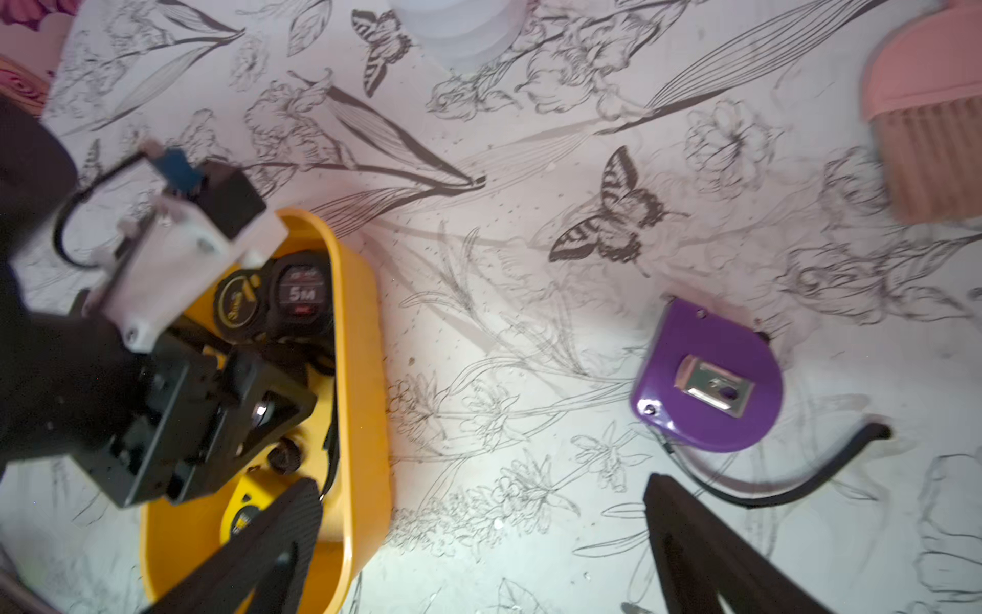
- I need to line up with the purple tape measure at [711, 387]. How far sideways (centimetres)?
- From here, 12.1 centimetres to the right.
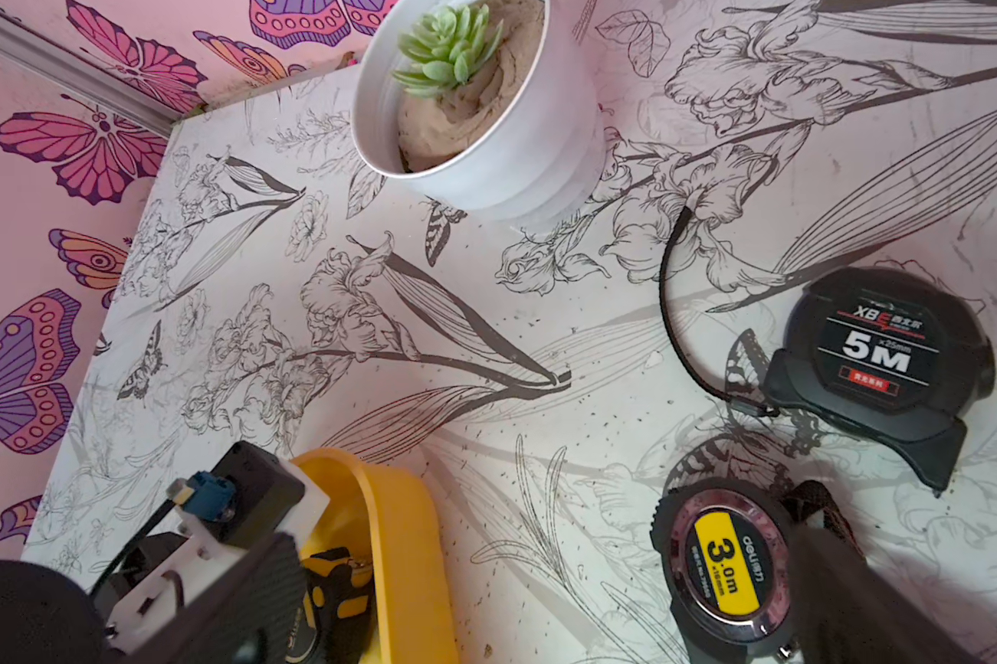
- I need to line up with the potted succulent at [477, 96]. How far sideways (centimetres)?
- From here, 3.7 centimetres to the left.
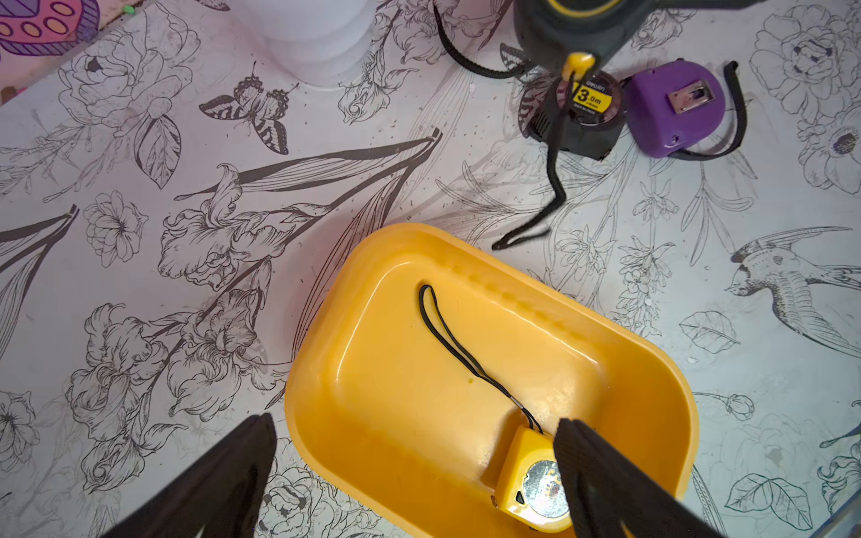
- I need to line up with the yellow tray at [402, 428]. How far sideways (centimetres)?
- From here, 1.4 centimetres to the left.
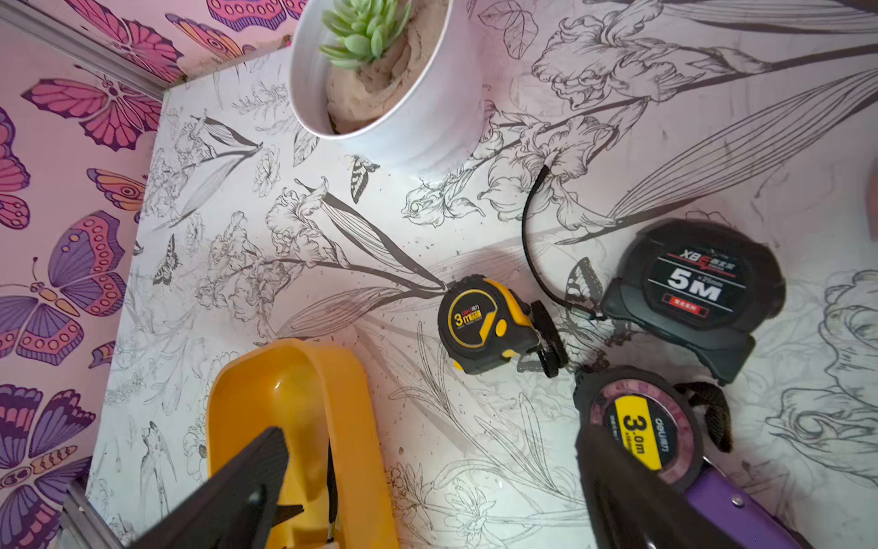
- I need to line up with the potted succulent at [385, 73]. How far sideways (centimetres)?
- From here, 3.1 centimetres to the left.
